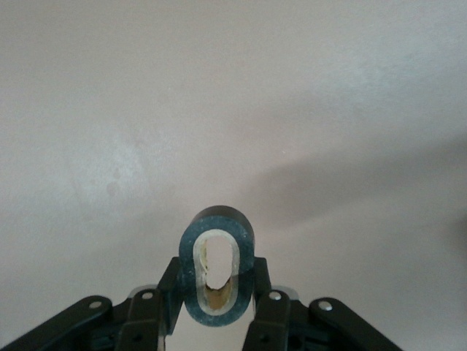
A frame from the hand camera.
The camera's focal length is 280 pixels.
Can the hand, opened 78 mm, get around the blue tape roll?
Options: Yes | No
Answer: Yes
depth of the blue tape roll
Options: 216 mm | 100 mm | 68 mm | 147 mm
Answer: 147 mm
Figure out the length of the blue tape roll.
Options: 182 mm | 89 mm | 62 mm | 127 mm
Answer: 62 mm
